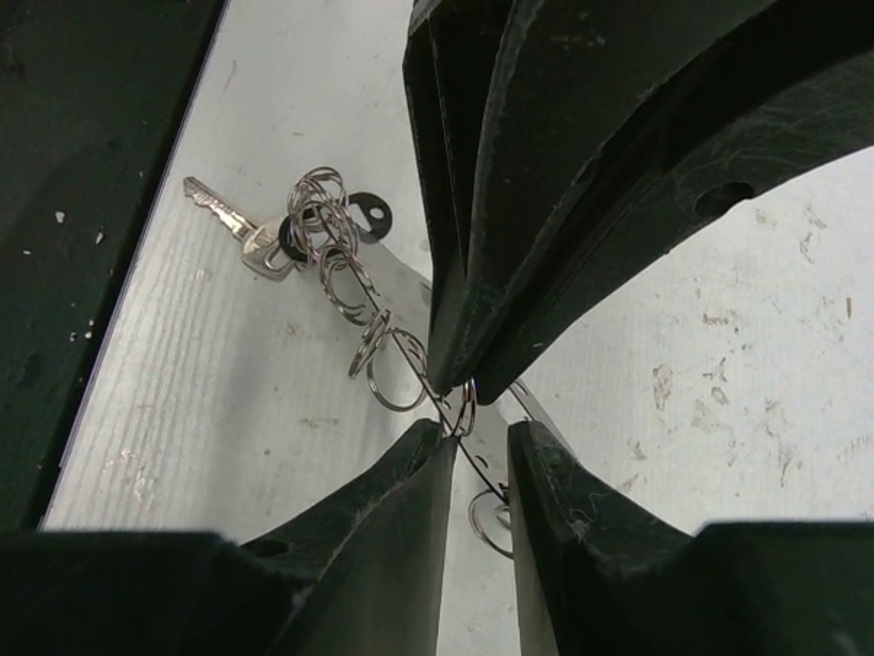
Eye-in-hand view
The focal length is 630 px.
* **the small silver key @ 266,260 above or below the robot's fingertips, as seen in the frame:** above
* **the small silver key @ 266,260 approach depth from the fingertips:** 103mm
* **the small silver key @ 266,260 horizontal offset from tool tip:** left 84mm
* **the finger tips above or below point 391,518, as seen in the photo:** above
